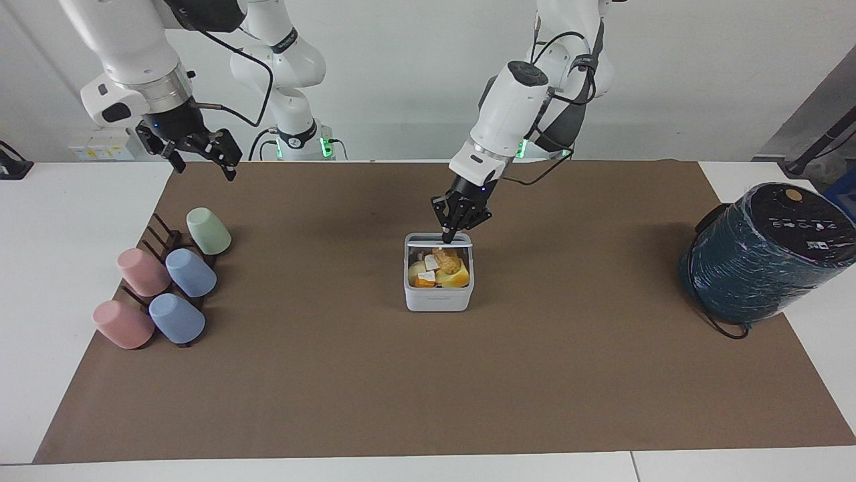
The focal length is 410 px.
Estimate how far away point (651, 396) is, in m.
0.857
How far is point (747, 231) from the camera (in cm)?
81.7
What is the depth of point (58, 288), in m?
0.966
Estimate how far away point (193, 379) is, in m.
0.853
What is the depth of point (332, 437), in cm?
79.6
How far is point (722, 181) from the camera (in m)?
1.229
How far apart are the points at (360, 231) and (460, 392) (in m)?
0.485
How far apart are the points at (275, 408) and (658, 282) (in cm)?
92.8
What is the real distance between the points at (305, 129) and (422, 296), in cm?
70.4
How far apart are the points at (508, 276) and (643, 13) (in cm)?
122.9
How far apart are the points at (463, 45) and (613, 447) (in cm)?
143.7
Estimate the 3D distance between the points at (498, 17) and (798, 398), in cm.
143.3
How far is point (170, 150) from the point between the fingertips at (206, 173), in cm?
7.5
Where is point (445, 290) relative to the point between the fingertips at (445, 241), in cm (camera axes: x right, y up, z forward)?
0.3, -10.4, 2.8
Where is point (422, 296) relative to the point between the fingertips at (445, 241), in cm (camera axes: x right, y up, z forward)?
-4.5, -11.7, 3.7
